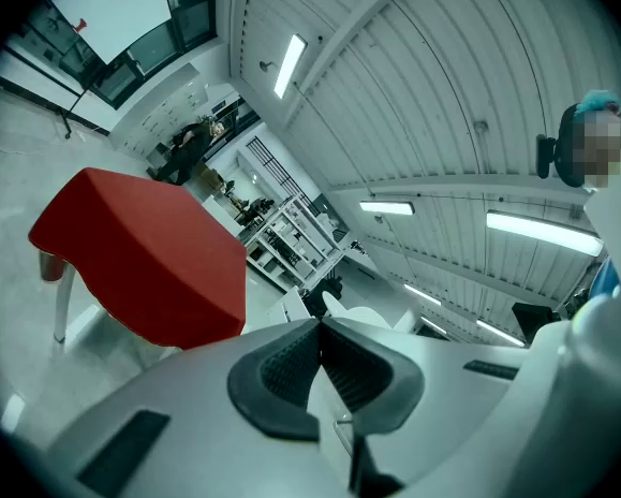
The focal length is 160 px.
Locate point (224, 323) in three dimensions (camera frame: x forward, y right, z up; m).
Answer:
(0.379, -0.224, -0.197)

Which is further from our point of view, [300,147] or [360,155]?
[300,147]

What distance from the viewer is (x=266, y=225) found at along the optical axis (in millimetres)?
3168

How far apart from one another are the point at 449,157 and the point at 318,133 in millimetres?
2271

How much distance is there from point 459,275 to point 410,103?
2.80 meters

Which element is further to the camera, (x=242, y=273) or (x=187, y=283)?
(x=242, y=273)

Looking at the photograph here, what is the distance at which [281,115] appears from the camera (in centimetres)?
282.0

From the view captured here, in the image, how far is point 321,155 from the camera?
311.9 cm

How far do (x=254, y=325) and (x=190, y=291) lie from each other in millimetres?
691

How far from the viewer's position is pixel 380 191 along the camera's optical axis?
2.45m

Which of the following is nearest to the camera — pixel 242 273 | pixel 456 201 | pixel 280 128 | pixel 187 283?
pixel 187 283

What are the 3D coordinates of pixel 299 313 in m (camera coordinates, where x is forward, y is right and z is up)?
(0.751, -0.052, -0.312)

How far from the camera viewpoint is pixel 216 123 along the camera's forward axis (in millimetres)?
1909

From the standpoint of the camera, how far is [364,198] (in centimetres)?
317.6

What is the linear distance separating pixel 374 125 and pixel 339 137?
2.571ft

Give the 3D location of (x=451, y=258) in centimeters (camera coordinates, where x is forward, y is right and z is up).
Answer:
(236.6, 253.1, -19.5)

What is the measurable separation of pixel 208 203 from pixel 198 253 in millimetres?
789

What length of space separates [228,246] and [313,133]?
2.96 meters

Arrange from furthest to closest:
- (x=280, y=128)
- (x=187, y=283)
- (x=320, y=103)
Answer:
(x=280, y=128), (x=320, y=103), (x=187, y=283)

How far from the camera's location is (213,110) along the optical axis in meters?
3.02

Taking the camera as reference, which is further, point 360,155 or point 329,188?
point 329,188

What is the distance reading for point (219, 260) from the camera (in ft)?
1.89

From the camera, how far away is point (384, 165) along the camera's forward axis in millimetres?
2120
